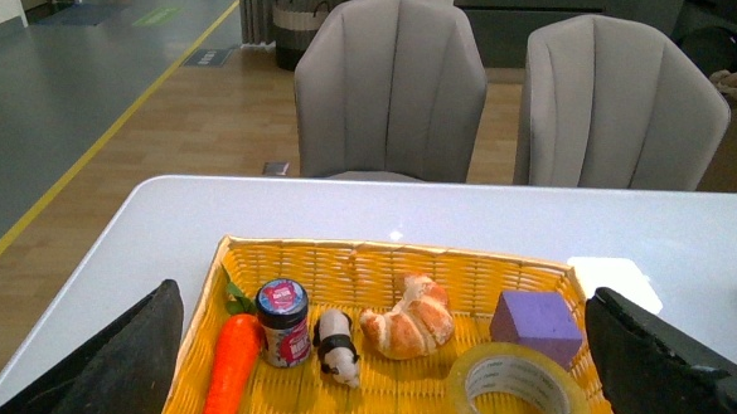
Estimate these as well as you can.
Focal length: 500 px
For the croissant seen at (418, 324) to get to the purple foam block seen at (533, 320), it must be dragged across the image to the right.
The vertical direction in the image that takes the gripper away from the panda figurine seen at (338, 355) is up.
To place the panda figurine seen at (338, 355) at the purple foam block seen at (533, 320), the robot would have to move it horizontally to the right in the image.
